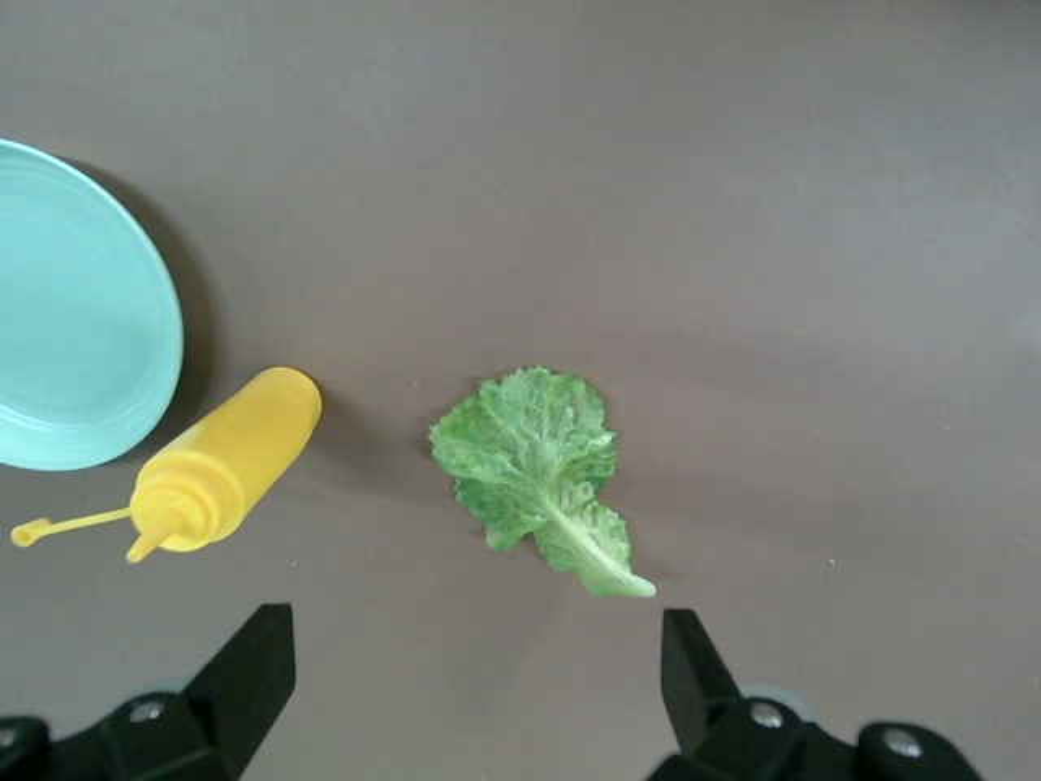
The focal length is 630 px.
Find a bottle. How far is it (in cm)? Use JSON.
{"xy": [213, 464], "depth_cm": 27.8}
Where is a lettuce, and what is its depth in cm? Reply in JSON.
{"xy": [540, 471], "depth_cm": 39.8}
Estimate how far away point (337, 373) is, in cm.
40.3
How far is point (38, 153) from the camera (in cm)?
33.5
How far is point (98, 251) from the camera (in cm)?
37.4
